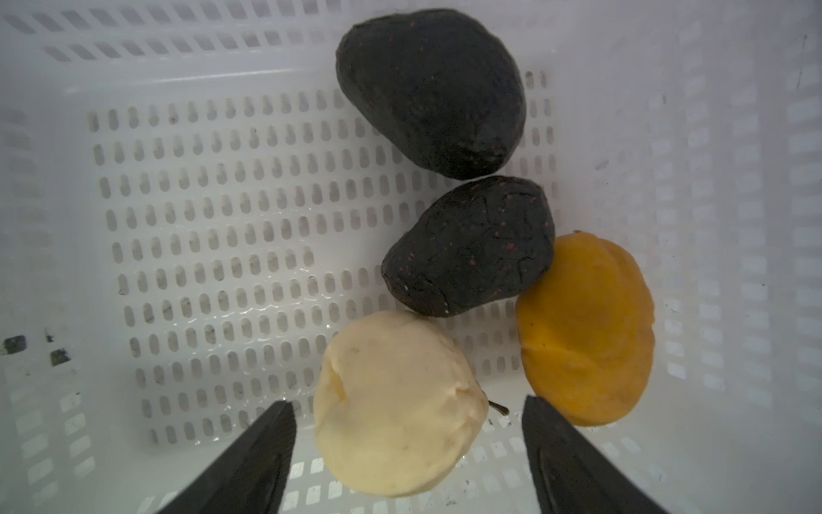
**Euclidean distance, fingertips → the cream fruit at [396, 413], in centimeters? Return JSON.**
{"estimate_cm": 1.3}

